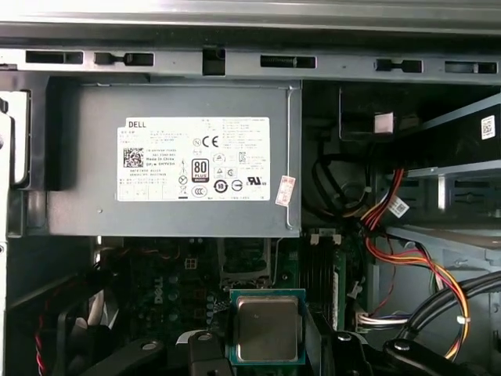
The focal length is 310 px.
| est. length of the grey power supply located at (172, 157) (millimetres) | 122 |
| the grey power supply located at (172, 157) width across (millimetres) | 78 |
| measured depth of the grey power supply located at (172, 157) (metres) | 0.157 |
